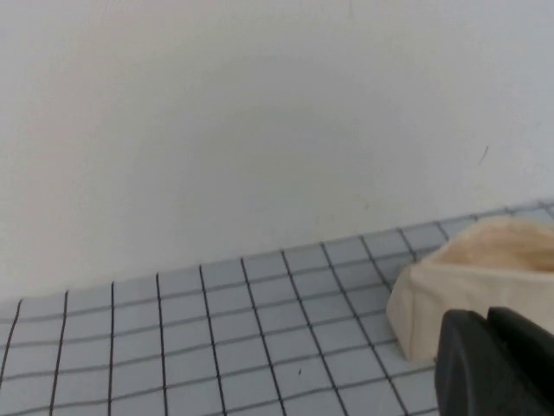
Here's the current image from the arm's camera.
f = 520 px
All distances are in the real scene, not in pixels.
<question>Between pixel [186, 185] and pixel [55, 219], how far is it? No need to be exact.</question>
<answer>About 14cm</answer>
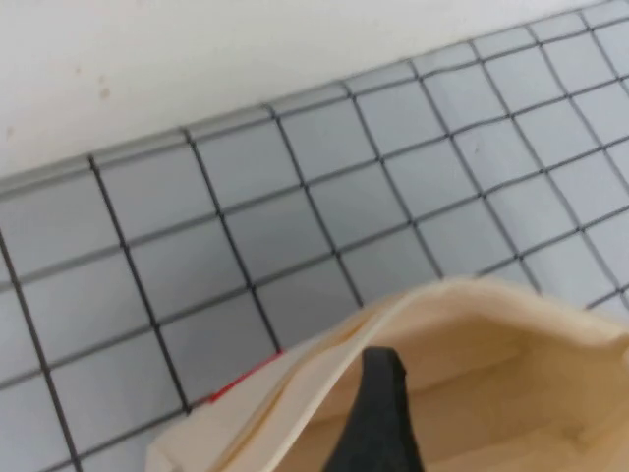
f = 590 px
<question>Between pixel [559, 88] and pixel [317, 188], how far is it? No need to be exact.</question>
<answer>About 20cm</answer>
